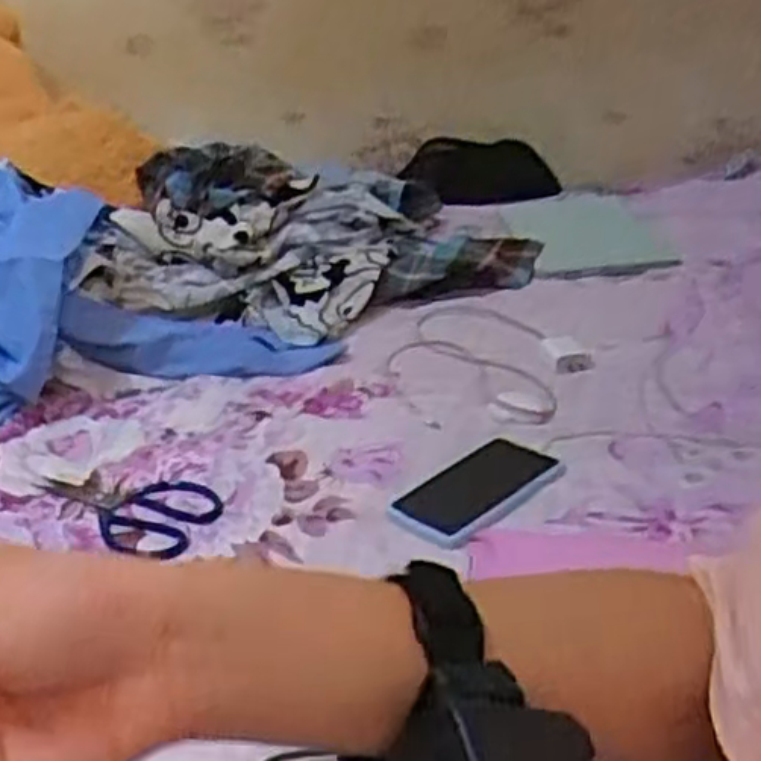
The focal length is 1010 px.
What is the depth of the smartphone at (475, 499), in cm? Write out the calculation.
Opposite edges: (412, 530), (537, 451)
Real size parallel to the image plane ≈ 13.3 cm
Size in pixels = sqrt((537 - 412)^2 + (530 - 451)^2) = 148 px
Distance from the camera = focal length * real size / size in pixels = 1010 * 13.3 / 148 = 90.8 cm
